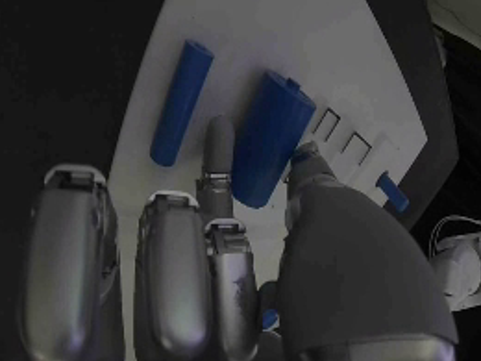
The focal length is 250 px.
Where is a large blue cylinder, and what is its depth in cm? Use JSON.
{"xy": [280, 115], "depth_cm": 12.4}
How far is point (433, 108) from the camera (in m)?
0.283
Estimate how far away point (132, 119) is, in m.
0.113
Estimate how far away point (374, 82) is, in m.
0.188
